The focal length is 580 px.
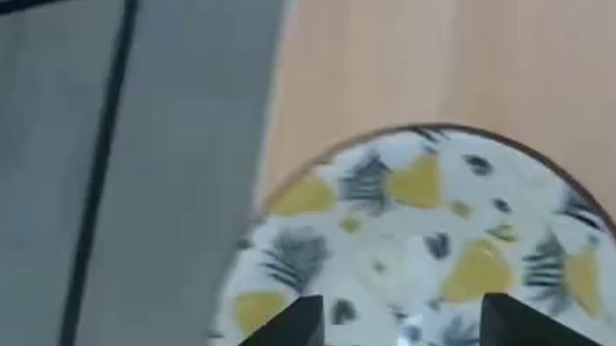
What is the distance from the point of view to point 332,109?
0.272 meters

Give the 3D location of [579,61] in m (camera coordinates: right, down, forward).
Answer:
(0.104, -0.043, 0.217)

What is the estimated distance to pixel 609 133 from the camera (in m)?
0.203

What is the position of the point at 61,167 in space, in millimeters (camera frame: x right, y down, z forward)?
(-763, -11, 1863)

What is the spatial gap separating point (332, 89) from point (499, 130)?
84 mm

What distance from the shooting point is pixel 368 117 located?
260 mm

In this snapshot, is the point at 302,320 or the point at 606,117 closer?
the point at 302,320

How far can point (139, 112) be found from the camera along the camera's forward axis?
1.742 m

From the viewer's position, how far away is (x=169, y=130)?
1663 millimetres

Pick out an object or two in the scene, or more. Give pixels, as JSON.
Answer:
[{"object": "white floral-patterned mini bowl", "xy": [439, 316]}]

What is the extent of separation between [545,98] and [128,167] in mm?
1605

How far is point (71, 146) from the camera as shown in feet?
6.119

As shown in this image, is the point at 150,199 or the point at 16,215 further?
the point at 16,215

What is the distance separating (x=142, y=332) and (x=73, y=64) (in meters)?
0.945

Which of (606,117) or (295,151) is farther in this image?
(295,151)

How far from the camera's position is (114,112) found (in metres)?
1.803

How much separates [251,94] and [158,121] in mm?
316

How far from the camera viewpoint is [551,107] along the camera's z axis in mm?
217
